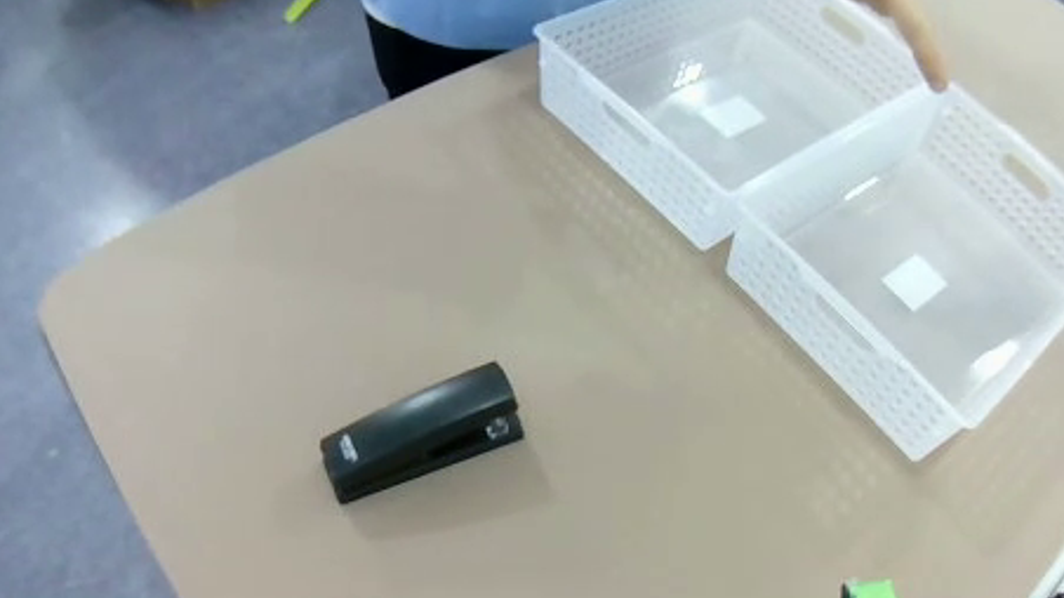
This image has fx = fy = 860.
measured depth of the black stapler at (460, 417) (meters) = 0.479
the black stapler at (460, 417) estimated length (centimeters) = 11.5
